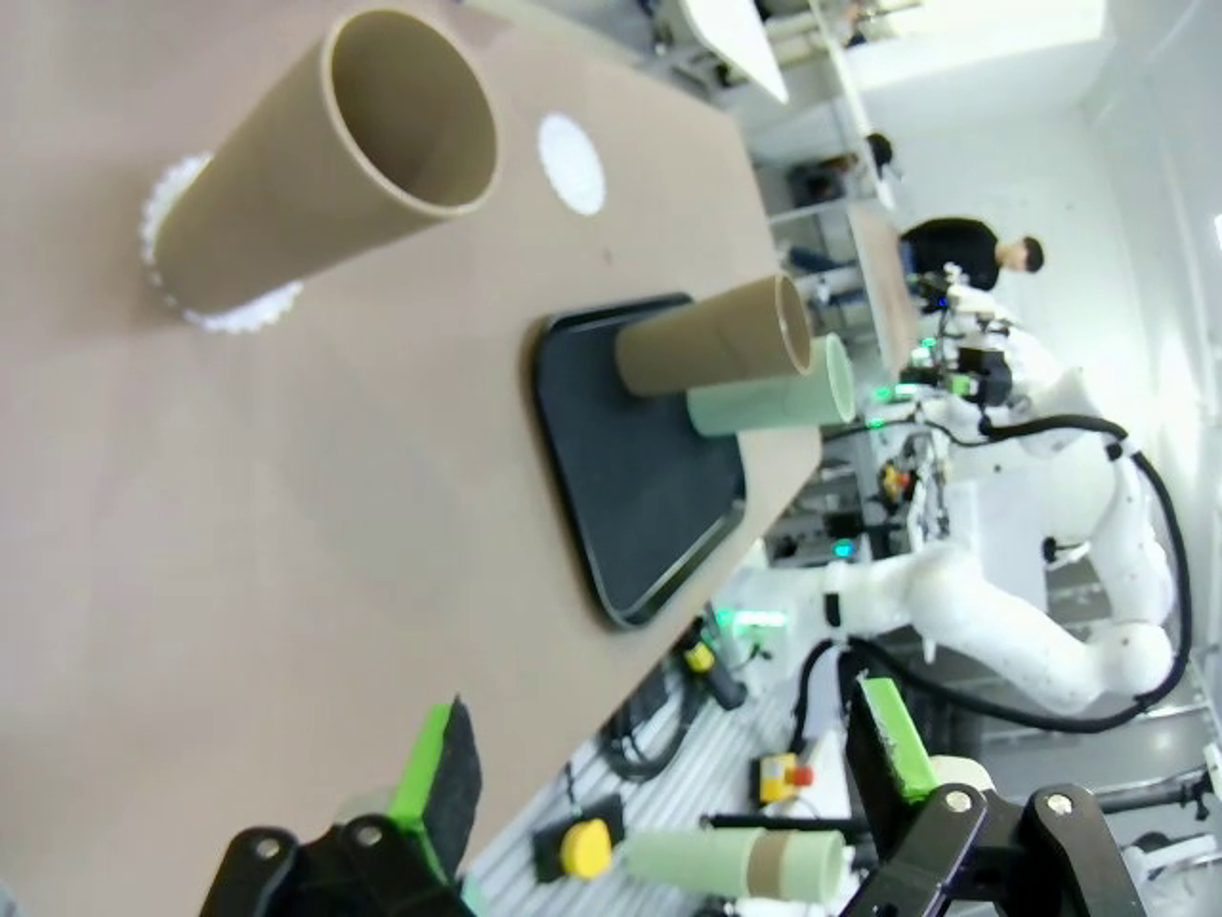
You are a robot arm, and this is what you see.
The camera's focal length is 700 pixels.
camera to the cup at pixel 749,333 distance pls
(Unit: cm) 53.2 cm
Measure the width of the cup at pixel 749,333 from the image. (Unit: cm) 6.8 cm
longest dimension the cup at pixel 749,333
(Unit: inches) 6.8 in
